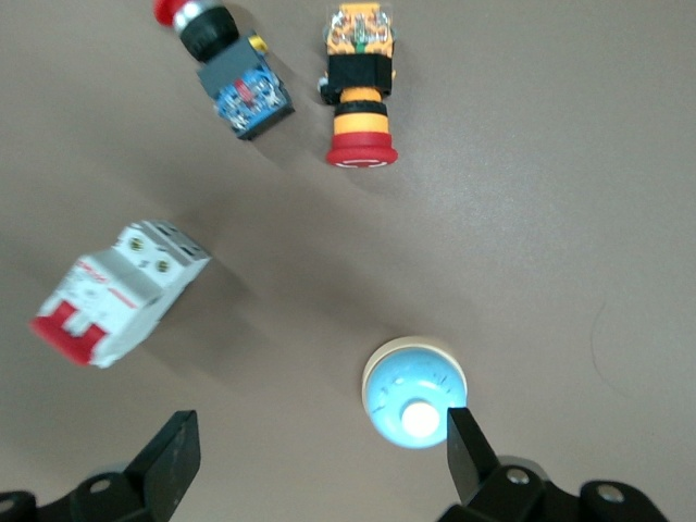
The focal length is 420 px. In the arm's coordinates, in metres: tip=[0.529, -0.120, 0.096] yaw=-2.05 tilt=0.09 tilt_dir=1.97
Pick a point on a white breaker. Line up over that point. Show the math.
White breaker: pixel (120, 288)
Spot straight below the gripper: (340, 327)
Error right in the picture ≈ -0.099 m
Error up in the picture ≈ 0.042 m
Picture right, in the arm's axes = (cos(yaw), sin(yaw)) = (cos(-2.05), sin(-2.05)) = (-0.461, -0.887)
Picture up, in the arm's axes = (-sin(yaw), cos(yaw)) = (0.887, -0.461)
Move = error right × picture right + error up × picture up = -0.099 × (-0.461, -0.887) + 0.042 × (0.887, -0.461) = (0.083, 0.068) m
New position = tip + move = (0.529, -0.120) + (0.083, 0.068) = (0.612, -0.052) m
Distance to move = √(0.083² + 0.068²) = 0.107 m
Lined up to begin with (within 0.02 m)? 0.107 ≥ 0.02, so no
